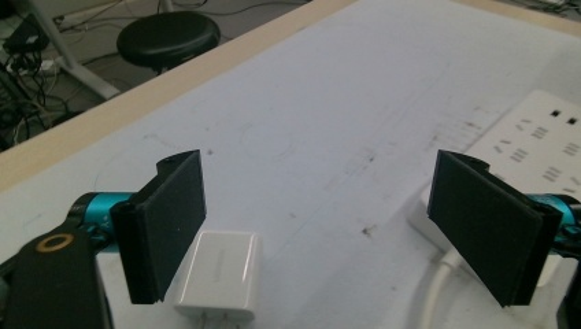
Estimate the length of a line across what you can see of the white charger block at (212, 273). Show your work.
Real size ≈ 4.5 cm
Edge pixels: (183, 271), (258, 278)
Size in the image = √((258 - 183)² + (278 - 271)²) = 75 px
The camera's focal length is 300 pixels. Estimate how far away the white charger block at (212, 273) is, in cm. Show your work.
Depth = focal length × real size / size in the image = 300 × 4.5 / 75 = 18.0 cm
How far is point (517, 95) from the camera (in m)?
0.345
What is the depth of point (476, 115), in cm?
31.9
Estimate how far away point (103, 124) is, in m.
0.306
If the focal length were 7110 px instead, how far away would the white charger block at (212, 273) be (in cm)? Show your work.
Depth = focal length × real size / size in the image = 7110 × 4.5 / 75 = 426.6 cm
